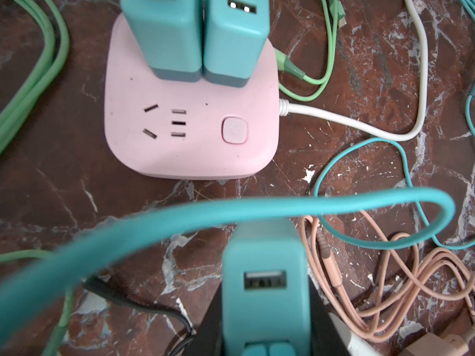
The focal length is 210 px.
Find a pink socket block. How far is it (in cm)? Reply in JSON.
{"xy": [199, 130], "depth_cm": 12.2}
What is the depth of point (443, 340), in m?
0.177
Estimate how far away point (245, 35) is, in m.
0.090
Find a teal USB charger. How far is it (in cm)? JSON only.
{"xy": [237, 21], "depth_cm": 8.6}
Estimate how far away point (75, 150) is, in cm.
12.8
